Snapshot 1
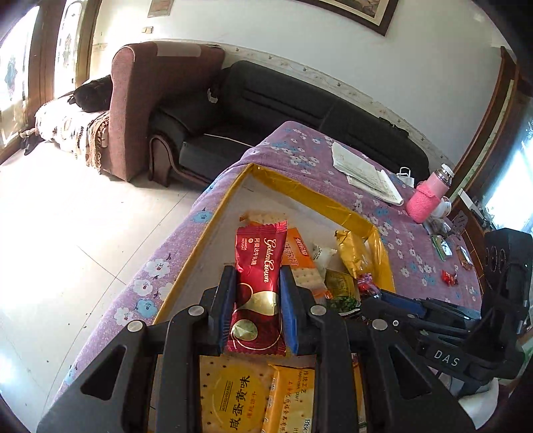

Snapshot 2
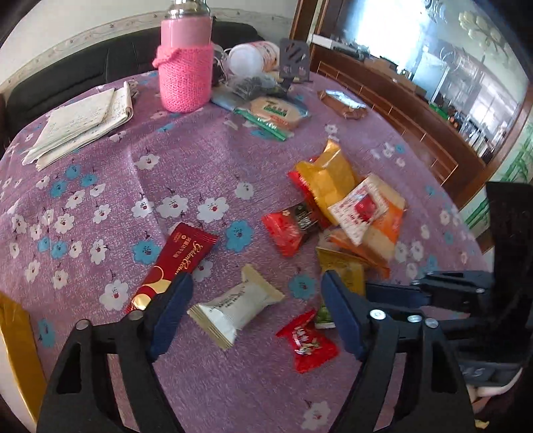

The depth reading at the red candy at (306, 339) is 11 centimetres.
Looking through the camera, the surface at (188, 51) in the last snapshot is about 18 centimetres away.
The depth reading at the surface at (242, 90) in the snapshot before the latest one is 133 centimetres.
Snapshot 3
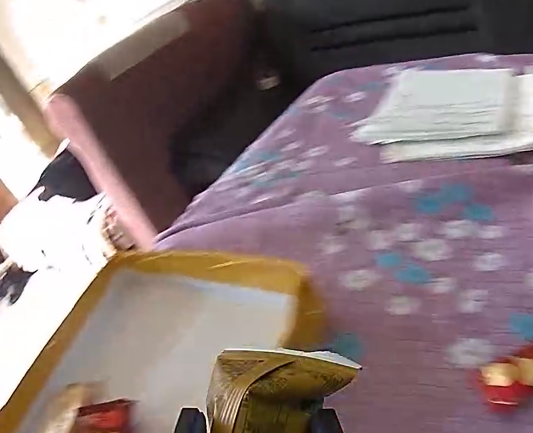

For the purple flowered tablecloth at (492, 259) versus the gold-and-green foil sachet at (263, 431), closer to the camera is the gold-and-green foil sachet.
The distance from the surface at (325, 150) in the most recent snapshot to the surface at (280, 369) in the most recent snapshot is 44 centimetres.
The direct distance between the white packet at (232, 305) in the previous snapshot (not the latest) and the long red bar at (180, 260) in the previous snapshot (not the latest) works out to 5 centimetres.
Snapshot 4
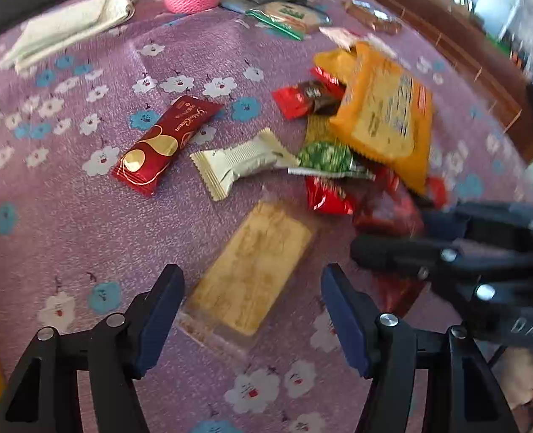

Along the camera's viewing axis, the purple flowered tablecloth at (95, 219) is 13 centimetres out.
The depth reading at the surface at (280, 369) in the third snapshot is 11 centimetres.
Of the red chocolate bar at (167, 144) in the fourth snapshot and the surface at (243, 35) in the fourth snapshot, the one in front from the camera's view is the red chocolate bar at (167, 144) in the fourth snapshot.
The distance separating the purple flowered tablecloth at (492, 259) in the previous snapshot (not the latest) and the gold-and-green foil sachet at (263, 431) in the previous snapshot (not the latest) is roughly 26 centimetres.
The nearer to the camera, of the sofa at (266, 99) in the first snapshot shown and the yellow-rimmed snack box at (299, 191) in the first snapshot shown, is the yellow-rimmed snack box.
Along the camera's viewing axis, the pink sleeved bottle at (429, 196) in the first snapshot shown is 41 centimetres out.
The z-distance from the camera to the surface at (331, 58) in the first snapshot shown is 121 centimetres.
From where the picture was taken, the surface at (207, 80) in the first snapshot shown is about 132 centimetres away.
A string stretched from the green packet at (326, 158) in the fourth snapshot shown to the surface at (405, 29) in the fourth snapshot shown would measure 44 centimetres.
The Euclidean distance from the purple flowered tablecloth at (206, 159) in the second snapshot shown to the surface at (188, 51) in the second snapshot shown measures 15 centimetres.
